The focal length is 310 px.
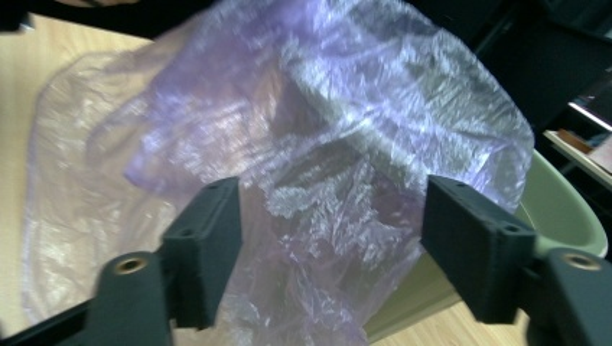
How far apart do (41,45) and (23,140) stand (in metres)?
0.17

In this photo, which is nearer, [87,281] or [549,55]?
[87,281]

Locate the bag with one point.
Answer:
(311,157)

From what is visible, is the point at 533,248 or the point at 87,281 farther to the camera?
the point at 87,281

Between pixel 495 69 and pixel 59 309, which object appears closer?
pixel 59 309

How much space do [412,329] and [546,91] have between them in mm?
1617

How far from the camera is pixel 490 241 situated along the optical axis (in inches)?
2.64

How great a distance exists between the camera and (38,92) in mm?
310

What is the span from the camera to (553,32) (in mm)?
1499

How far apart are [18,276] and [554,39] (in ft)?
6.59

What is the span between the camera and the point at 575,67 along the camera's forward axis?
137.5 cm

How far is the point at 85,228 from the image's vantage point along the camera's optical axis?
235mm

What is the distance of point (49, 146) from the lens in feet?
0.87

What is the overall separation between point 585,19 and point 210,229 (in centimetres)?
206.1

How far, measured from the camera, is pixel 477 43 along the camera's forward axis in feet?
5.79

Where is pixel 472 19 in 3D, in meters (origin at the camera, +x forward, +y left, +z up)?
(1.396, -0.755, 0.696)

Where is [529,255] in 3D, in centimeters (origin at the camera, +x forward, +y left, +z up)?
(6.5, -4.7, -1.7)

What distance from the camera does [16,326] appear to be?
0.18m
